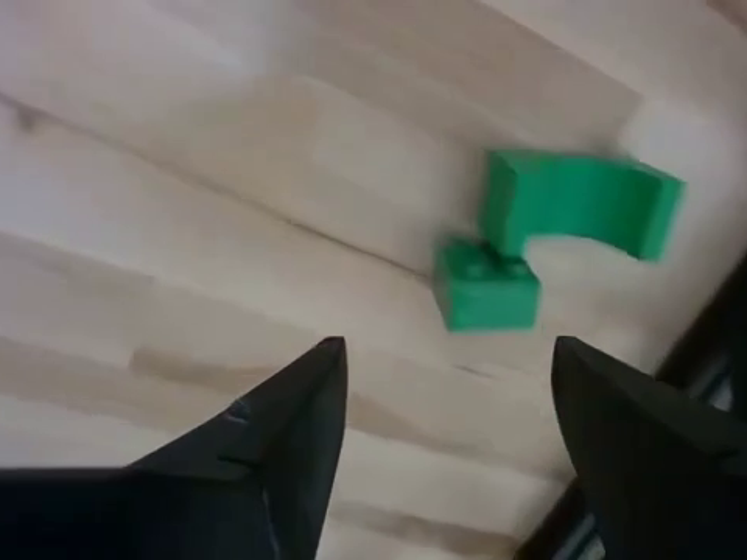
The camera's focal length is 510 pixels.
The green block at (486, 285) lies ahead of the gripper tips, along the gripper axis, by 0.07 m.
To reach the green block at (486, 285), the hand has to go right.
